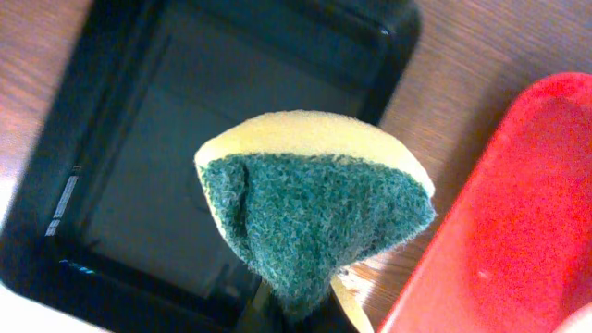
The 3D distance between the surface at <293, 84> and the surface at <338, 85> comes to 3.3 cm.
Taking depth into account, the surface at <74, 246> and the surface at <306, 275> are 23.5 cm apart.
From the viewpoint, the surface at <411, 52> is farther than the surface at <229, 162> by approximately 11.6 cm.
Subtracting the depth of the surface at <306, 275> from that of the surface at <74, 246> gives 15.8 cm.
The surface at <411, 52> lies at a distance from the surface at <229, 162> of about 16.0 cm.
